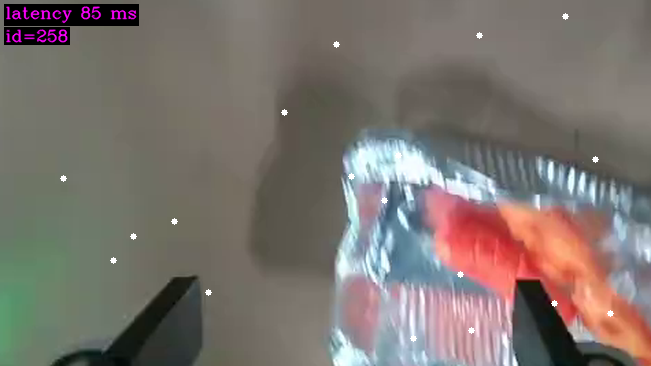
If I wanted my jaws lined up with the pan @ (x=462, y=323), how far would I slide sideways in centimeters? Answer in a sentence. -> The left-right offset of the pan @ (x=462, y=323) with respect to the end effector is 4.9 centimeters to the right.
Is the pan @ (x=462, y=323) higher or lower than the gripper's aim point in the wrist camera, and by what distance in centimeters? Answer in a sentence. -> Aligning the fingers with the pan @ (x=462, y=323), as seen in the wrist camera, takes a vertical move of 8.9 centimeters down.
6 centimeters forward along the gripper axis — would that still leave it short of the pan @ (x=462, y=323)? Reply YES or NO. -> YES
